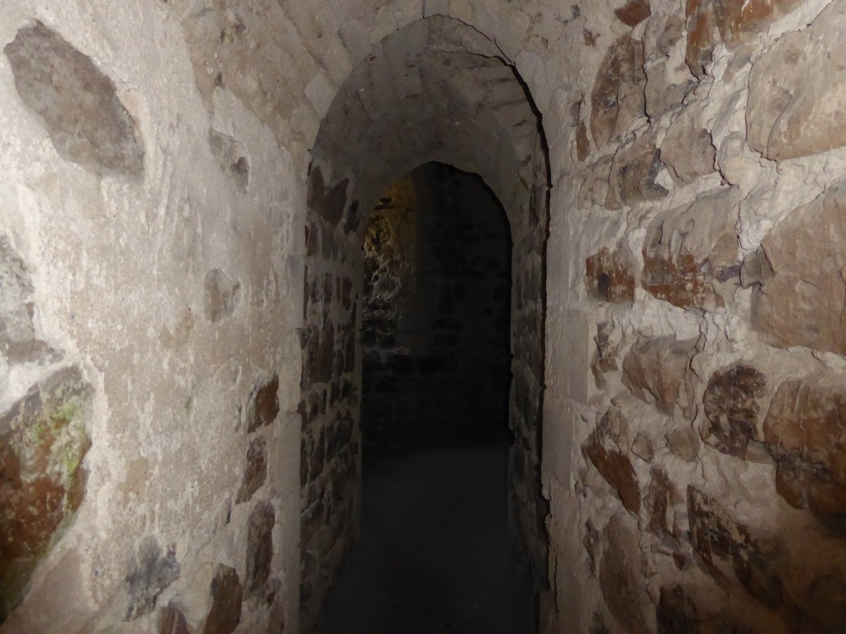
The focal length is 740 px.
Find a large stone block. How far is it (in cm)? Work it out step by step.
Pixel: (734, 551)
Edges: (688, 486), (782, 601)
Span in the image = sqrt((782 - 688)**2 + (601 - 486)**2) = 149 px
True span ~ 23.7 cm
Depth = focal length * true span / span in the image = 740 * 23.7 / 149 = 117.7 cm
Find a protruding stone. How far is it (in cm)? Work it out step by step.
Pixel: (695, 253)
Edges: (672, 305), (720, 191)
Span in the image = sqrt((720 - 672)**2 + (305 - 191)**2) = 124 px
True span ~ 20.7 cm
Depth = focal length * true span / span in the image = 740 * 20.7 / 124 = 123.5 cm
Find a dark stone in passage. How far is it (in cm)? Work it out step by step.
Pixel: (259, 546)
Edges: (254, 593), (264, 502)
Span in the image = sqrt((264 - 254)**2 + (593 - 502)**2) = 92 px
True span ~ 21.3 cm
Depth = focal length * true span / span in the image = 740 * 21.3 / 92 = 171.3 cm
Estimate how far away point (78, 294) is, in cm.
100.4
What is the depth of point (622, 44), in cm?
150.4
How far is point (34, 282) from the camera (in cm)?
93.4
